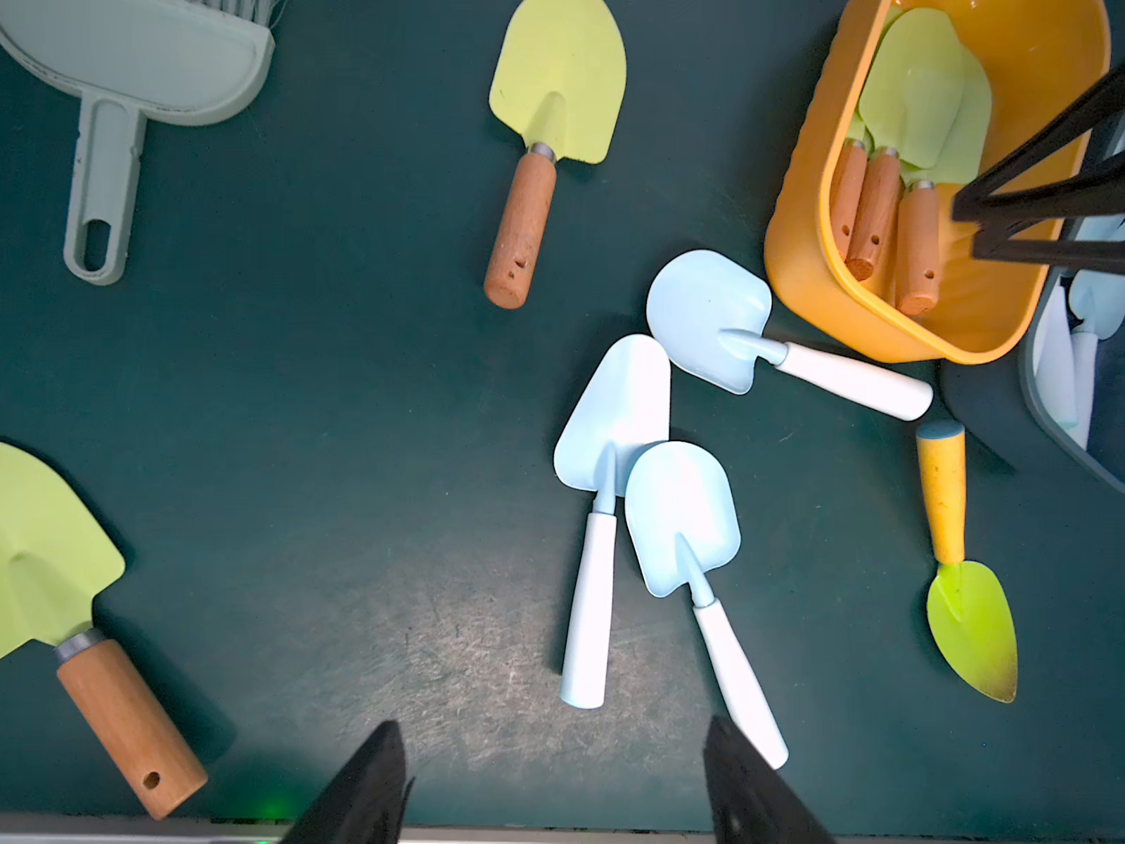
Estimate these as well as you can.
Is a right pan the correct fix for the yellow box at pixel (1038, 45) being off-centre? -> Yes
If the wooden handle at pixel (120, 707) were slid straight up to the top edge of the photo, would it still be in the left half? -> Yes
